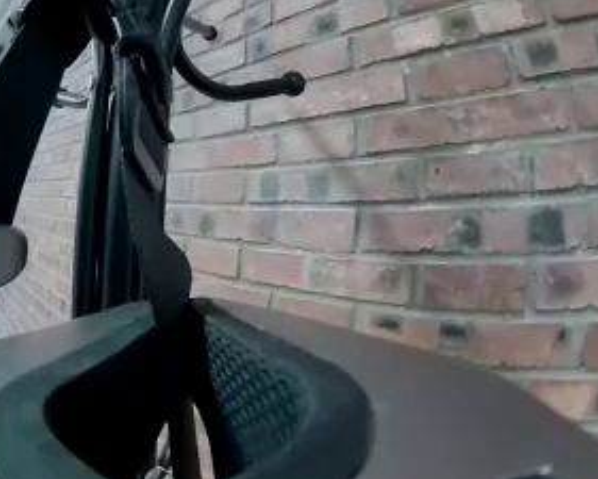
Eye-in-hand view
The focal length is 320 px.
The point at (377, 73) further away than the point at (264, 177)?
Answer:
nope
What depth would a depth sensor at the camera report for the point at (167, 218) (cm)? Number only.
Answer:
56.2
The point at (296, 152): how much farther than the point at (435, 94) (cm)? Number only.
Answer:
8.4
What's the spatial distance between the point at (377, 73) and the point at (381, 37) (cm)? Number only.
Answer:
5.1
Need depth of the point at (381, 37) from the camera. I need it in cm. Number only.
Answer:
37.7
